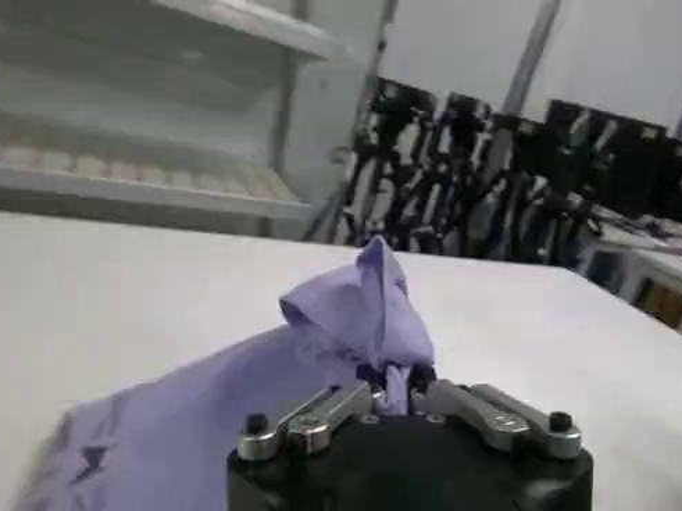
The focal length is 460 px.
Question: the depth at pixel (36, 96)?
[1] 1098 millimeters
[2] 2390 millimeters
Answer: 1

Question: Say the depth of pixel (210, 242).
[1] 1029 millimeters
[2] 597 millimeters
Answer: 2

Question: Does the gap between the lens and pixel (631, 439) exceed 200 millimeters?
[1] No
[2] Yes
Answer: 2

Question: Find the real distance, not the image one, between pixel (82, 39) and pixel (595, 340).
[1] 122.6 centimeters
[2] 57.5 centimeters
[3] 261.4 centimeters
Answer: 1

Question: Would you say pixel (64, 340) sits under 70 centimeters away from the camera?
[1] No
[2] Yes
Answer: 2

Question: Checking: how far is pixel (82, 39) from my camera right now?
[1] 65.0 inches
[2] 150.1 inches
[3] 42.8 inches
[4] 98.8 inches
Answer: 3

